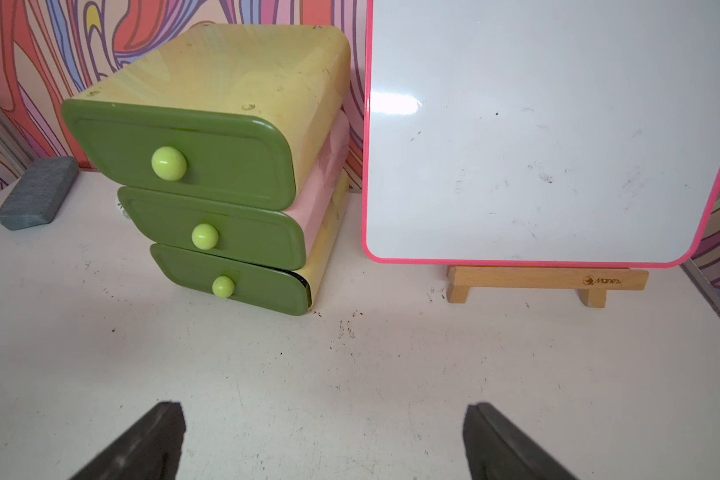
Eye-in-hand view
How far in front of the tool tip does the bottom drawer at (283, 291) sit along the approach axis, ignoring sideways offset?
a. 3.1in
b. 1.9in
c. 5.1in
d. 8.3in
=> d
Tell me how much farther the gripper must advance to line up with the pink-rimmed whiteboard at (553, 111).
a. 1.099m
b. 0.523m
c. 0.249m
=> c
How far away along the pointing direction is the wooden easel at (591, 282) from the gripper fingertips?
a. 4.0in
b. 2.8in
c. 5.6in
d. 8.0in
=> d
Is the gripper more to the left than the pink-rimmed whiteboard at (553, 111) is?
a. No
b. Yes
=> b
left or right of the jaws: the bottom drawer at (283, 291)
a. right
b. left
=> b
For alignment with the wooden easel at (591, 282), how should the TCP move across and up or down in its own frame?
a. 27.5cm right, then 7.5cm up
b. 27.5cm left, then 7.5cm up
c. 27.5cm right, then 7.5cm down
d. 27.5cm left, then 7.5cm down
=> c
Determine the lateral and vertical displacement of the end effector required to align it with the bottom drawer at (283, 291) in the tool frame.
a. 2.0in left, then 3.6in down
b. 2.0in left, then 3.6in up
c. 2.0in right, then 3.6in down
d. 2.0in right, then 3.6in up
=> a
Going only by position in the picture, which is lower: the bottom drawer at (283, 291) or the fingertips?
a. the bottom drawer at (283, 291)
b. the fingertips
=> b
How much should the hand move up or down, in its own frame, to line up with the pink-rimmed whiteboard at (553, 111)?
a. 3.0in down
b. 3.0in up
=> b
